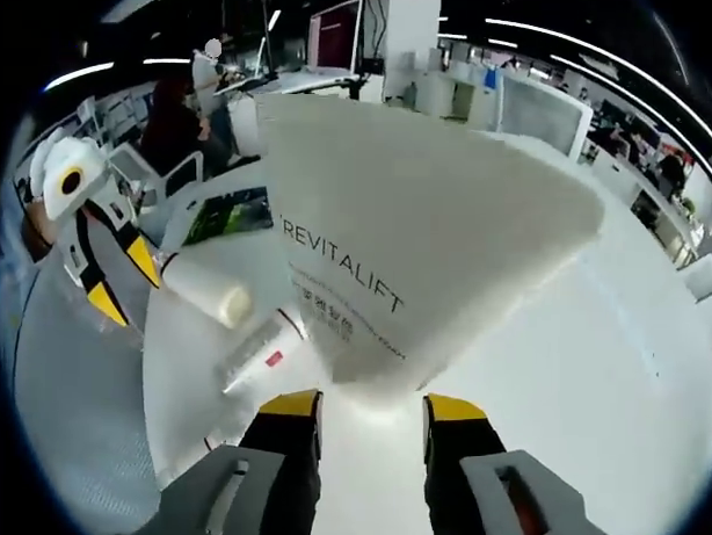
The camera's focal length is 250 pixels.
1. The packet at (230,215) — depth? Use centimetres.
32.6 centimetres
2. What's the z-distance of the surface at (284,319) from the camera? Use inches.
7.3 inches
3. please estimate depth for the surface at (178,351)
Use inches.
7.6 inches
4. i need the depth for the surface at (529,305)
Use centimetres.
21.3 centimetres
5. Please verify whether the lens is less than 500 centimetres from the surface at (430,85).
Yes
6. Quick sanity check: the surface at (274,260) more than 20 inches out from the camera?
No
